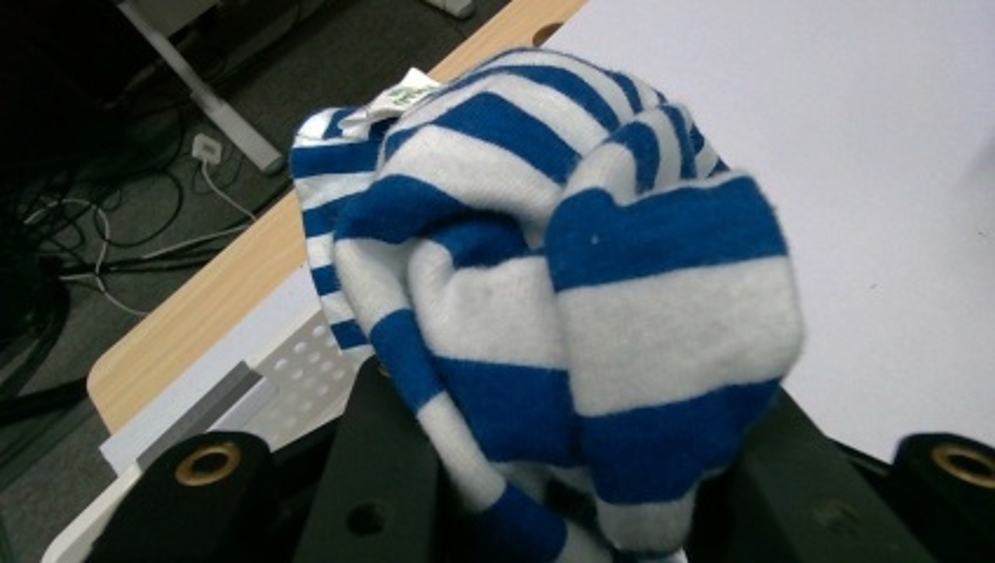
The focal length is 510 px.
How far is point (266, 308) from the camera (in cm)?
42.2
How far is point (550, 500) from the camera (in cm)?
7.2
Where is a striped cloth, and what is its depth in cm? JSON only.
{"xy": [592, 285], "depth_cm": 5.5}
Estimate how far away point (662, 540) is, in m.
0.065
